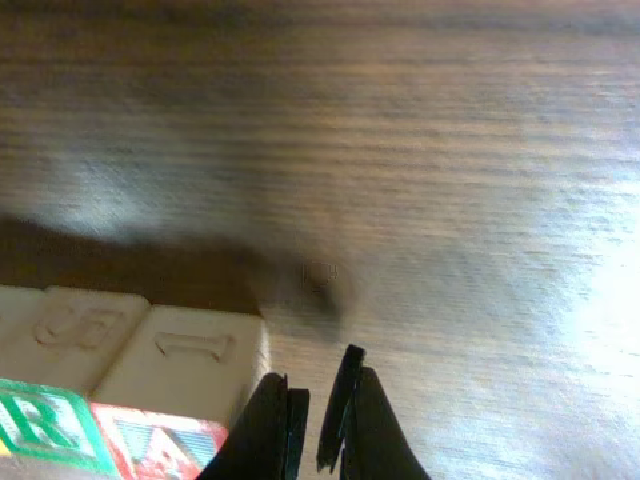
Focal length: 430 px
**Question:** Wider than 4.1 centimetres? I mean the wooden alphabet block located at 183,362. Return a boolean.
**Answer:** False

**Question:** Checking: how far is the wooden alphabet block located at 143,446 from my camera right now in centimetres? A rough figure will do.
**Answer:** 9 centimetres.

